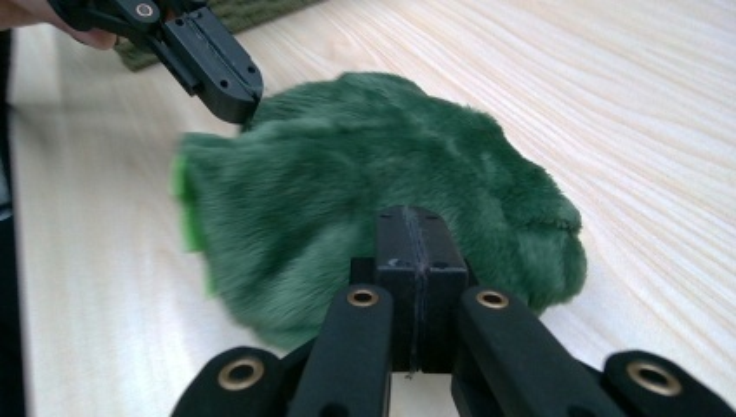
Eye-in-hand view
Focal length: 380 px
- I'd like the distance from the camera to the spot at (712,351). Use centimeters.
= 15.5
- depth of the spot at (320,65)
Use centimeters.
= 29.9
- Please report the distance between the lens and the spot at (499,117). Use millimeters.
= 246
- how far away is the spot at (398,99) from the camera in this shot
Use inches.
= 6.4
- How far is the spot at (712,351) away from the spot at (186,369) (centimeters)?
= 22.5
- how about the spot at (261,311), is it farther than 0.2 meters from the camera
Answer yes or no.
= No.
